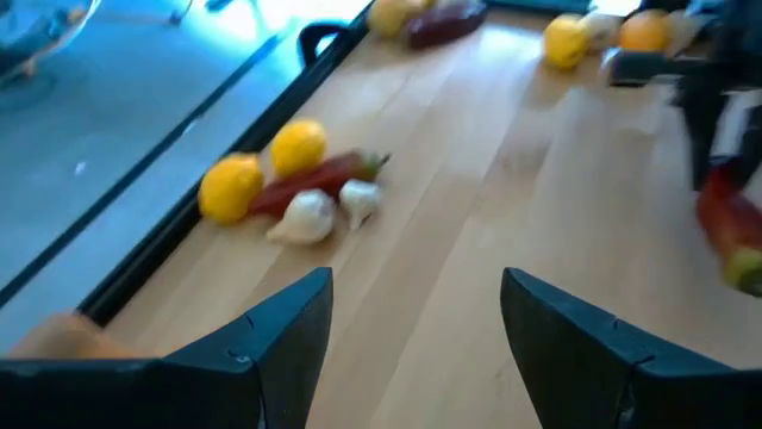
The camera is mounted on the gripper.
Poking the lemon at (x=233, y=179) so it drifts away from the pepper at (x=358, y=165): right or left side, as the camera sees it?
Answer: right
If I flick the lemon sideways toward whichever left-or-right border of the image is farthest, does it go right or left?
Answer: right
